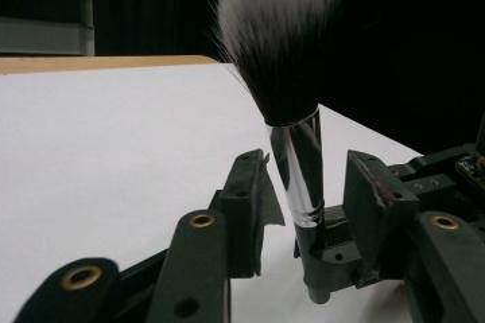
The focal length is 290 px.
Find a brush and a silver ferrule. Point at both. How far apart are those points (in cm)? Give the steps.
Brush: pixel (275, 37), depth ≈ 6.3 cm
Silver ferrule: pixel (294, 139), depth ≈ 8.1 cm
Difference across the image ≈ 2.1 cm
Depth difference = 8.1 − 6.3 = 1.8 cm
Straight-line distance = √(difference across the image² + depth difference²) = √(2.1² + 1.8²) = 2.8 cm
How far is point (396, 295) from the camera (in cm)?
21.8
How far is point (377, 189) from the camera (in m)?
0.080
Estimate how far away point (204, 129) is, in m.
0.336
